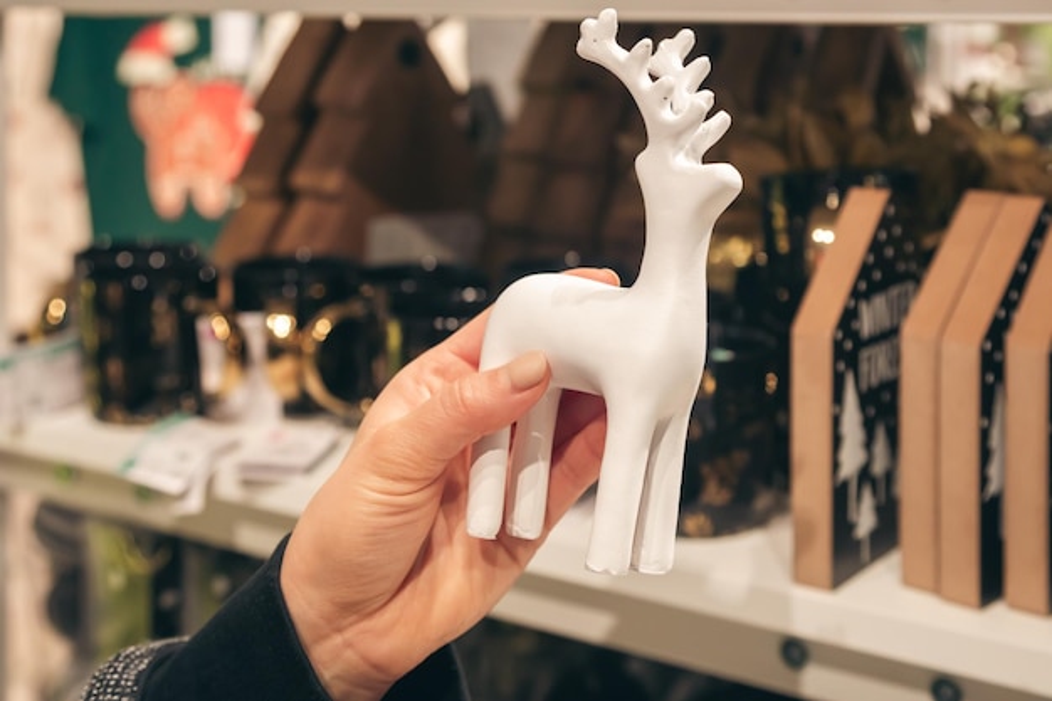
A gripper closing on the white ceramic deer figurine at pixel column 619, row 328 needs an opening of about 7.5 centimeters.
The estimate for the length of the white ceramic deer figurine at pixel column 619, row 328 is 19.3 centimeters.
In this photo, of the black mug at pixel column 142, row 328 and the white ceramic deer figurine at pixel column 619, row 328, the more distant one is the black mug.
